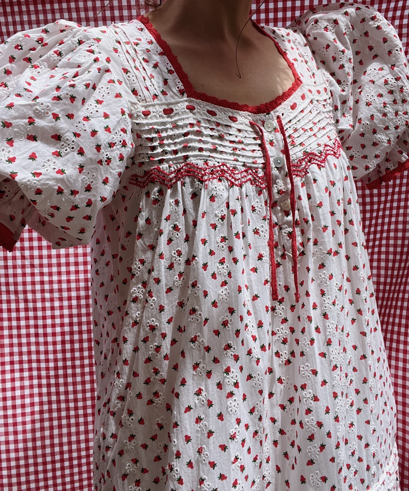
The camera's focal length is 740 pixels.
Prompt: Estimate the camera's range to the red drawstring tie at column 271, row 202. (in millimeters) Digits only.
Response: 1078

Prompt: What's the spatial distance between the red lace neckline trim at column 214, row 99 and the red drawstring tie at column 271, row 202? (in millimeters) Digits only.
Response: 170

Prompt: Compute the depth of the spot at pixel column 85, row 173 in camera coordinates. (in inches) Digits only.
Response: 38.7

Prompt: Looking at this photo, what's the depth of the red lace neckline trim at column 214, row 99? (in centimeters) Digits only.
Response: 106.3

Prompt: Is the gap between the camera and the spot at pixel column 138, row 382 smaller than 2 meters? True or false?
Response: True

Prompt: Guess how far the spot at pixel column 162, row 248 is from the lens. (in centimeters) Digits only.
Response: 103.3

